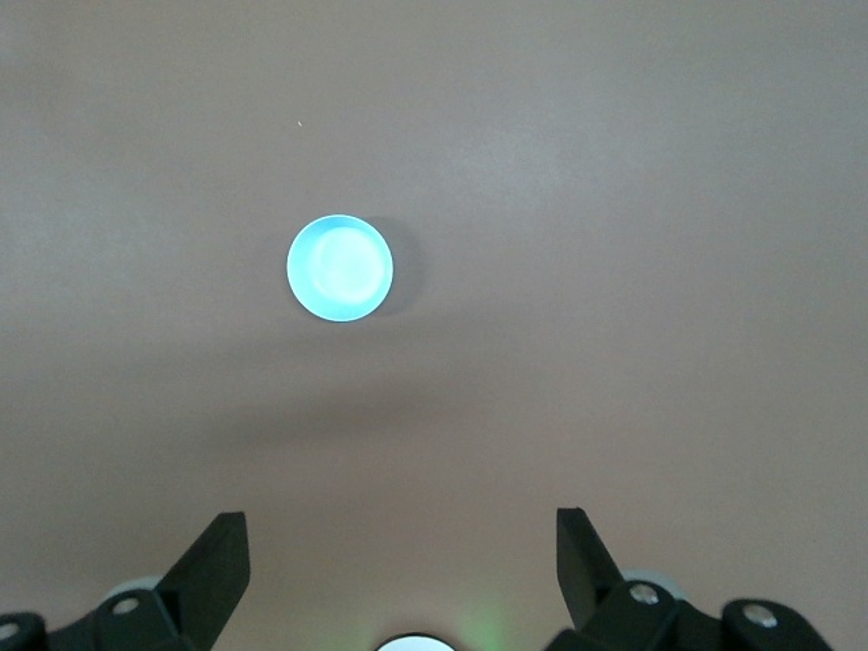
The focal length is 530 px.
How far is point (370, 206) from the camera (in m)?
0.623
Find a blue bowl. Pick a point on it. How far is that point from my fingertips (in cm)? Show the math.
Where the fingertips would meet: at (402, 518), depth ≈ 16.4 cm
Blue bowl: at (339, 261), depth ≈ 63.0 cm
Ahead = object depth - fingertip depth = 63.0 - 16.4 = 46.6 cm
Right of the fingertips ≈ -10.6 cm
Down from the fingertips ≈ -14.0 cm
Distance = √(ahead² + right² + down²) = √(46.6² + (-10.6)² + (-14.0)²) = 49.8 cm
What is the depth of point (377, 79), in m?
0.599
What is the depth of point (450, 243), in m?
0.628
